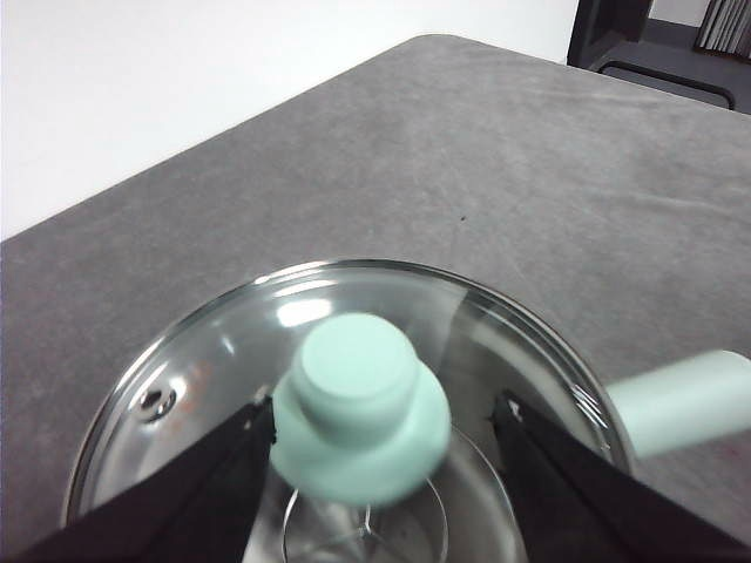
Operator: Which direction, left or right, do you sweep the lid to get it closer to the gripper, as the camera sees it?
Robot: Right.
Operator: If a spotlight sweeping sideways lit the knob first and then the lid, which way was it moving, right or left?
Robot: Left.
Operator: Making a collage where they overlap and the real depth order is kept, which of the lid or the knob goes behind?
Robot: The lid.
